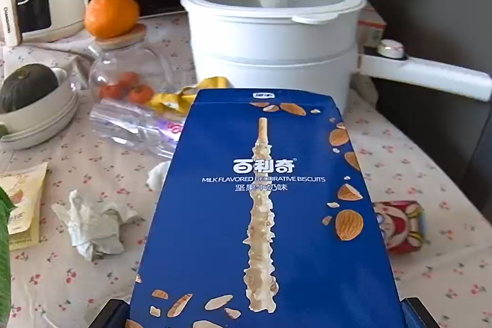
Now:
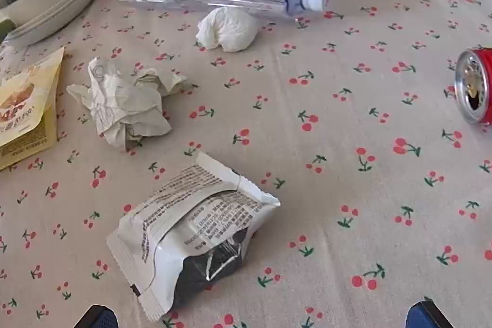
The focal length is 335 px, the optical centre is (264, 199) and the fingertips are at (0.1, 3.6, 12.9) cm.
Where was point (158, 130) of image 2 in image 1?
[115, 250]
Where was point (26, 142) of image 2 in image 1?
[15, 238]
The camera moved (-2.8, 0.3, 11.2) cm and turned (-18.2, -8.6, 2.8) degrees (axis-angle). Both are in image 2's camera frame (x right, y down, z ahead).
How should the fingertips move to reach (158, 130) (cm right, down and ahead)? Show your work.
Same point in image 1: (115, 250)
Lens distortion: too large to triangulate
Depth by eye ≈ 21.8 cm
Right of the camera ≈ -7.3 cm
Down from the camera ≈ -4.7 cm
Offset = (right, down, depth) − fingertips = (-7.3, -4.7, 21.8) − (0.1, 3.6, 12.9) = (-7.4, -8.3, 8.9) cm
Between the fingers? no
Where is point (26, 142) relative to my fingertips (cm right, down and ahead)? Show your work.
Same point in image 1: (15, 238)
Lens distortion: too large to triangulate
Depth by eye ≈ 24.4 cm
Right of the camera ≈ -21.6 cm
Down from the camera ≈ -5.1 cm
Offset = (right, down, depth) − fingertips = (-21.6, -5.1, 24.4) − (0.1, 3.6, 12.9) = (-21.7, -8.7, 11.5) cm
Between the fingers? no
